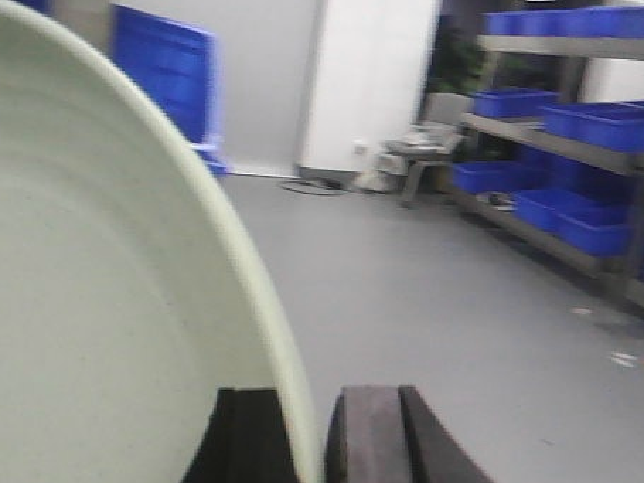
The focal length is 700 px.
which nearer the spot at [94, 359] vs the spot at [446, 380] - The spot at [94, 359]
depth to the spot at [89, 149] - 0.14 m
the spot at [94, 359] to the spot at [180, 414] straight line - 0.02 m
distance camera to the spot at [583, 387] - 2.45 m
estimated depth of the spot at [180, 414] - 0.14 m
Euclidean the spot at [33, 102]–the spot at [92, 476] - 0.08 m
